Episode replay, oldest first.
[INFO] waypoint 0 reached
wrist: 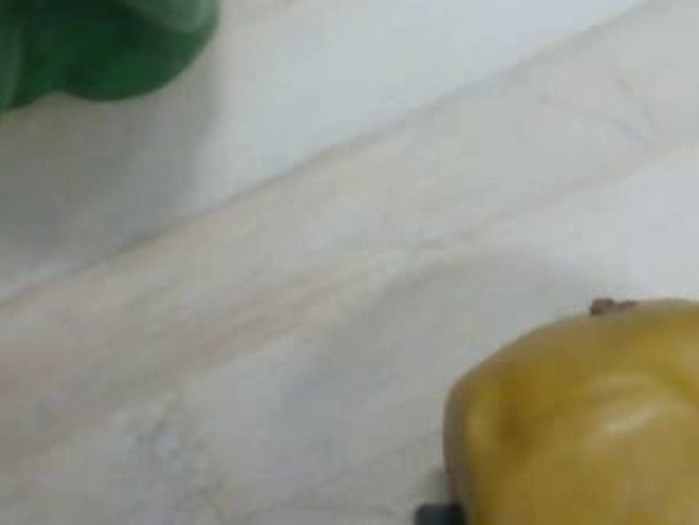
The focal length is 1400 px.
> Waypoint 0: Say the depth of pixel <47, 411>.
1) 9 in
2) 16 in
1
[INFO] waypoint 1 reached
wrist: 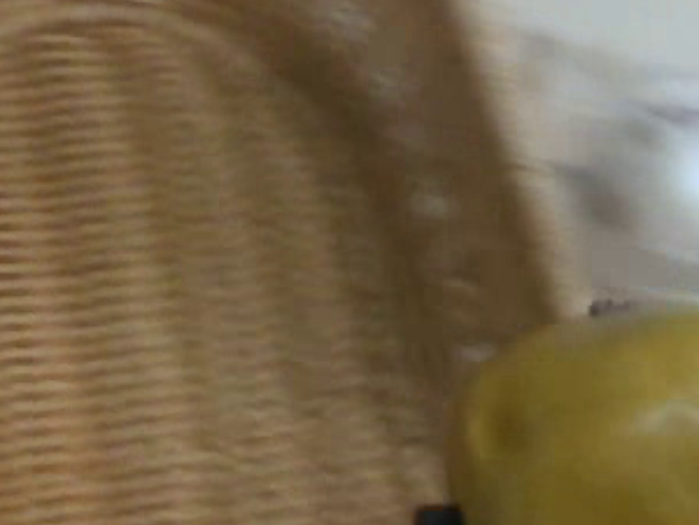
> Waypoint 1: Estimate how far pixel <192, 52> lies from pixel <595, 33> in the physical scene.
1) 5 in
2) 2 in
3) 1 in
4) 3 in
1
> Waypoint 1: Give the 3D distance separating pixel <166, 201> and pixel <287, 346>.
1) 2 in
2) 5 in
1
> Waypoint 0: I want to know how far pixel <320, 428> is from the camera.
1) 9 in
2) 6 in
1
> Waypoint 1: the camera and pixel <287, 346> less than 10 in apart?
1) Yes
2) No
2
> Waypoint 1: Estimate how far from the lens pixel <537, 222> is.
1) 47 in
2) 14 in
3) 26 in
2
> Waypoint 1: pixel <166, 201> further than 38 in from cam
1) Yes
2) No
2
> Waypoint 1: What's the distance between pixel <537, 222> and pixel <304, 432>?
3 in
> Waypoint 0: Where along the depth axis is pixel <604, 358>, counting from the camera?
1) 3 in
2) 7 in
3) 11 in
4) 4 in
2
